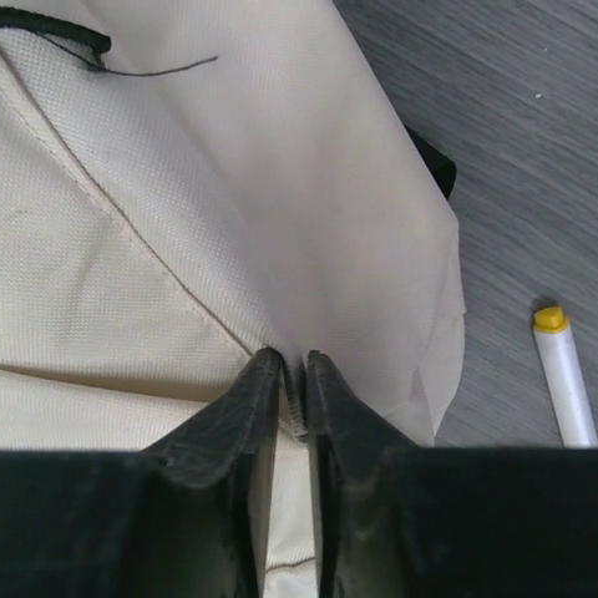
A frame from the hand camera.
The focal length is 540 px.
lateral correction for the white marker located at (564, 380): right
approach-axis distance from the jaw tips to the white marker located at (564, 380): 2.7 cm
